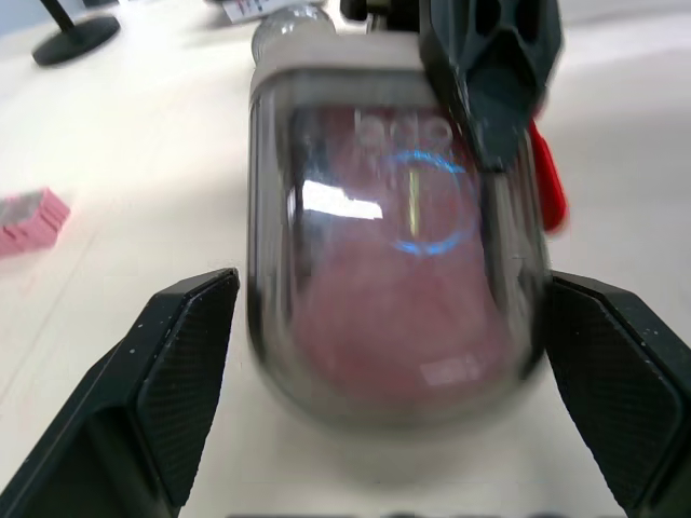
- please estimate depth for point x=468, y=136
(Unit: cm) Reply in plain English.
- Point x=468, y=136 has a depth from the camera of 8.9 centimetres.
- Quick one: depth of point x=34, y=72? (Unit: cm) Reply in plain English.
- The distance from the camera to point x=34, y=72 is 44.8 centimetres.
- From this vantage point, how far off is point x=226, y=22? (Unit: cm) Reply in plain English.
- In this image, the depth of point x=226, y=22 is roughly 39.6 centimetres.
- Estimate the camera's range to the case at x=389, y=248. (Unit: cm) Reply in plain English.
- Along the camera's viewing axis, the case at x=389, y=248 is 8.7 centimetres out.
